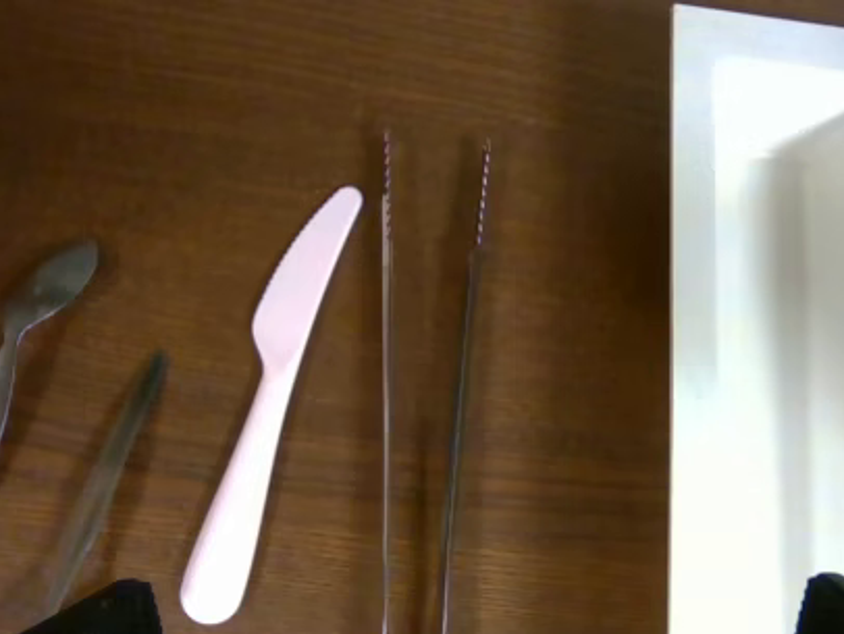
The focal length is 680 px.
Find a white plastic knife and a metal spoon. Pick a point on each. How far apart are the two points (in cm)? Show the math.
White plastic knife: pixel (289, 302), depth ≈ 26.2 cm
Metal spoon: pixel (59, 279), depth ≈ 25.5 cm
Gap in the image plane ≈ 8.7 cm
Depth gap = 26.2 - 25.5 = 0.7 cm
Distance = √(gap in the image plane² + depth gap²) = √(8.7² + 0.7²) = 8.7 cm
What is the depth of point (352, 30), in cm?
28.9
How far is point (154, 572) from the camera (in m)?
0.24
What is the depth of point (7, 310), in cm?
25.2
